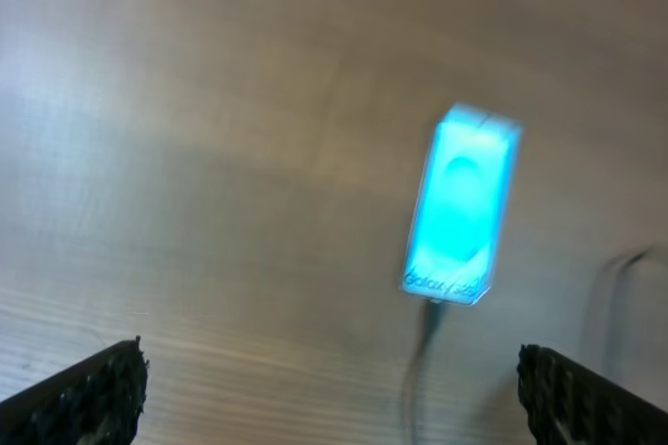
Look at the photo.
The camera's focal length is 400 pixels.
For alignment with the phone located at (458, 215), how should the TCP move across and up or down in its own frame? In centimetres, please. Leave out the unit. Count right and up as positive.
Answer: 9.6, -6.5
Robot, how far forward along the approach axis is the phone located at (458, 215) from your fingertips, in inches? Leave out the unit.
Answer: 8.9
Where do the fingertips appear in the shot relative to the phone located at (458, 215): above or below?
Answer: below
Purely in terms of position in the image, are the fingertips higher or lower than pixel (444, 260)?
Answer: lower
